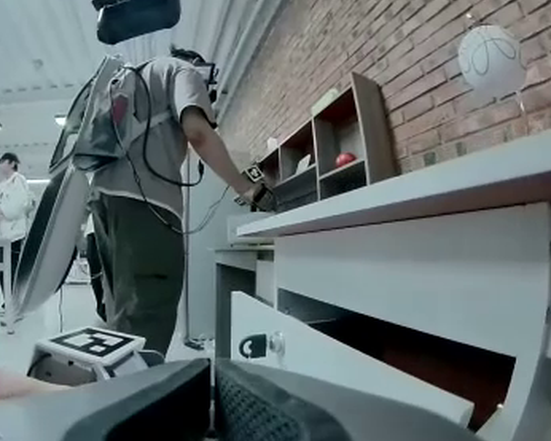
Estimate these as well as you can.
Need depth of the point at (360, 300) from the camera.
Approximately 0.7ft
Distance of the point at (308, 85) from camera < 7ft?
Yes
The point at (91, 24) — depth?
Approximately 5.2ft
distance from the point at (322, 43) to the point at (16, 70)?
Approximately 11.4ft
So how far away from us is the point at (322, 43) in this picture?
Approximately 3.8ft
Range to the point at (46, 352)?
Approximately 0.3ft
